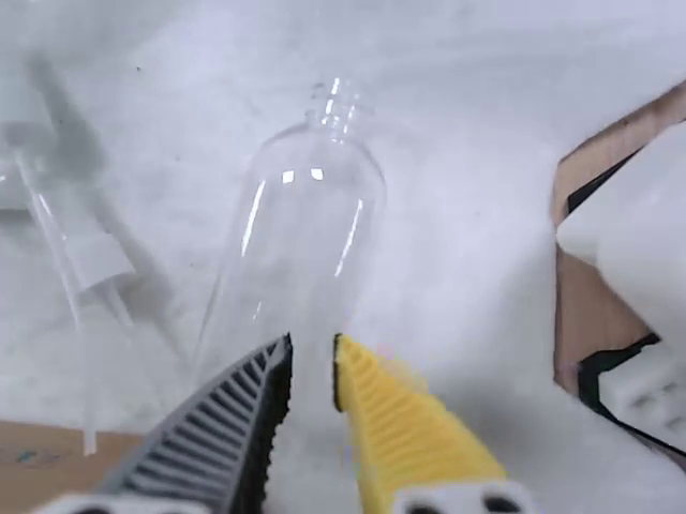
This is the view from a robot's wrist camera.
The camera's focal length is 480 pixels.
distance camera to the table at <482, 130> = 15.6 centimetres
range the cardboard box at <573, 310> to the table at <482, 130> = 6.5 centimetres
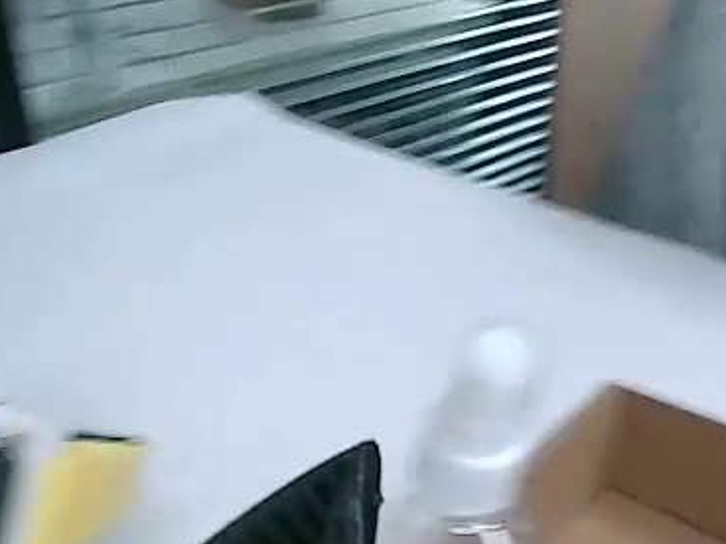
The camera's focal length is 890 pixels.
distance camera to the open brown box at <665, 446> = 32.9 centimetres
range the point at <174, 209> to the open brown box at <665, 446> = 42.1 centimetres
